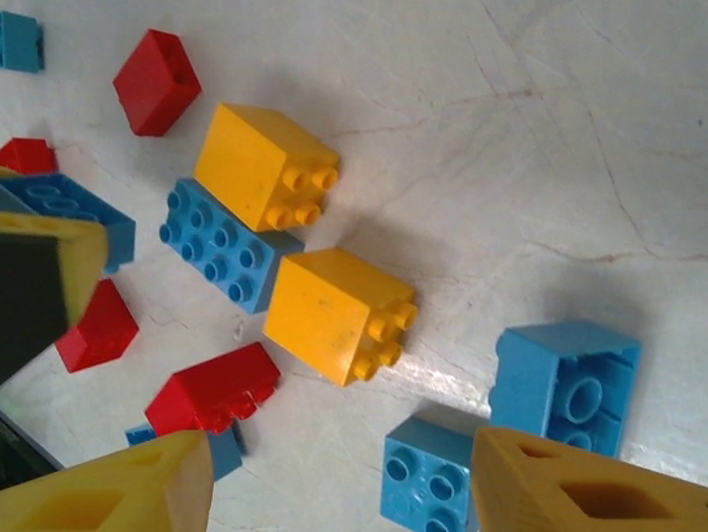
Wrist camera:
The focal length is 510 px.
Could you estimate how far the small four-stud blue brick at <432, 479> is from the camera (inches)? Answer in a sentence.
Answer:
Along the camera's viewing axis, the small four-stud blue brick at <432, 479> is 6.6 inches out.
What depth would a depth sensor at the camera report for the surface at <207, 241> (inches)? Answer in a sentence.
Answer:
Looking through the camera, the surface at <207, 241> is about 8.5 inches away.
How much distance separates the camera from the surface at <346, 241> (inches)? Answer in a sentence.
Answer:
The camera is separated from the surface at <346, 241> by 7.8 inches.
Guess how far the surface at <591, 445> is from the lens. (in inches) Answer in a sentence.
Answer:
The surface at <591, 445> is at a depth of 5.6 inches.
Is distance camera to the surface at <646, 505> smaller than 5.3 inches? Answer yes or no.
Answer:
yes
For my depth test, please say which of the surface at <317, 395> and the surface at <605, 150> is the farther object. Answer in a sentence.
Answer:
Comparing the surface at <605, 150> and the surface at <317, 395>, the more distant object is the surface at <317, 395>.
how far away is the surface at <356, 433> from the camera in this shot
(in inches) Answer in a sentence.
Answer:
From where the picture was taken, the surface at <356, 433> is about 8.3 inches away.
What is the true 3D distance from the small four-stud blue brick at <432, 479> to the surface at <207, 241> (inches)? Answer in a sentence.
Answer:
The distance separating the small four-stud blue brick at <432, 479> and the surface at <207, 241> is roughly 5.0 inches.
